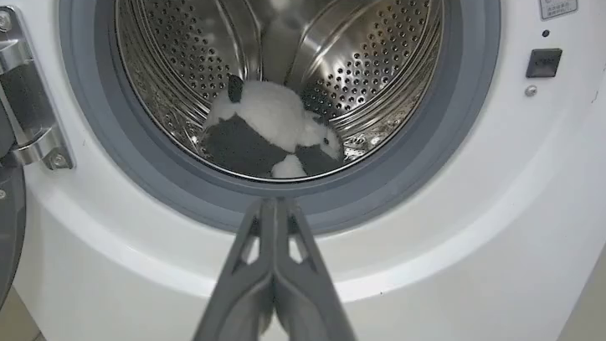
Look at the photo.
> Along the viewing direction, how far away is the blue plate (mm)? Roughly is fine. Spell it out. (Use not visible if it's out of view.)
not visible
> Locate the toy with one point. (Use not visible if it's out of view.)
(269, 130)
